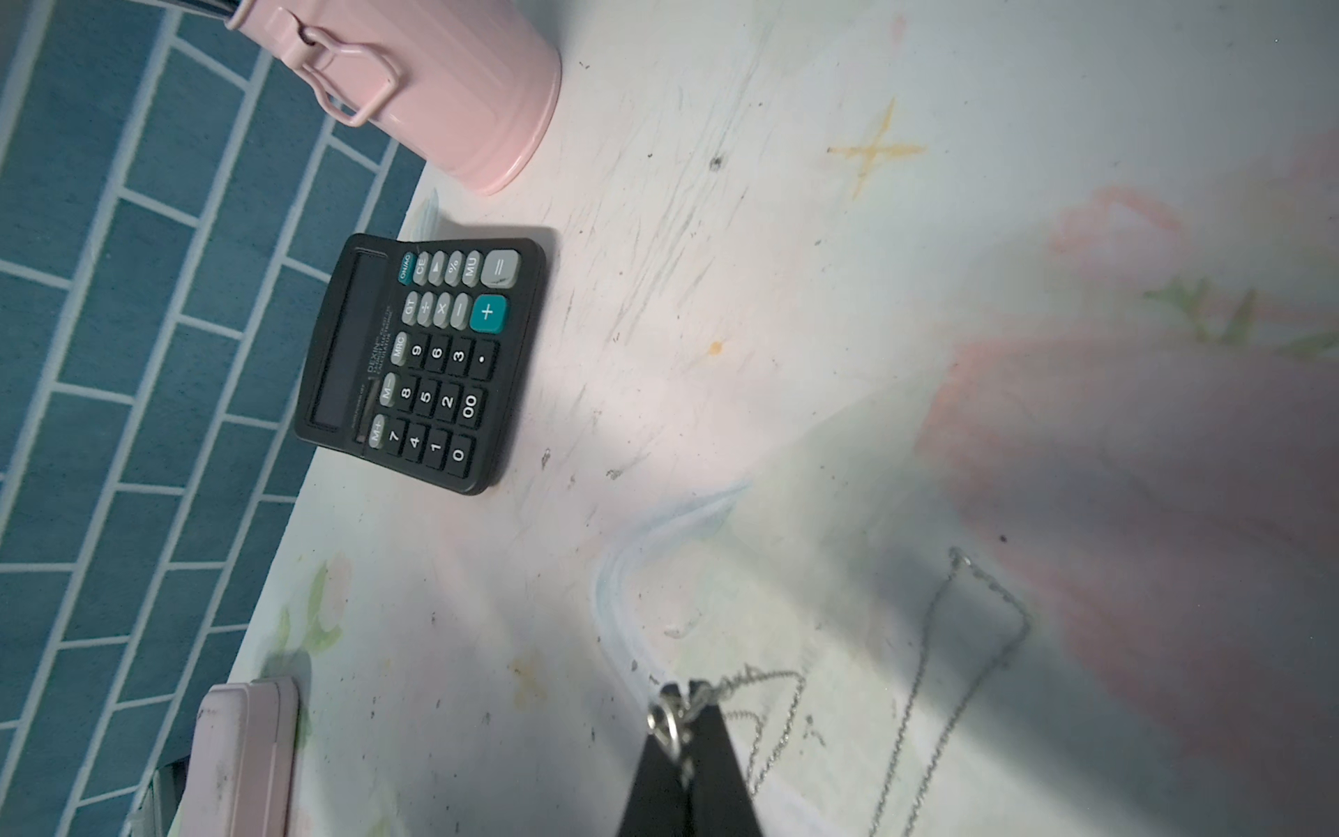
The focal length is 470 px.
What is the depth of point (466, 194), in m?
0.296
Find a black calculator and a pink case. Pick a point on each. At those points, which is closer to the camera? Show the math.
Black calculator: pixel (429, 309), depth ≈ 24.8 cm
Pink case: pixel (448, 71), depth ≈ 21.7 cm
Comparison: 21.7 < 24.8
Closer to the camera: pink case
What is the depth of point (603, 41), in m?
0.244
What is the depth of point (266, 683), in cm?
29.5
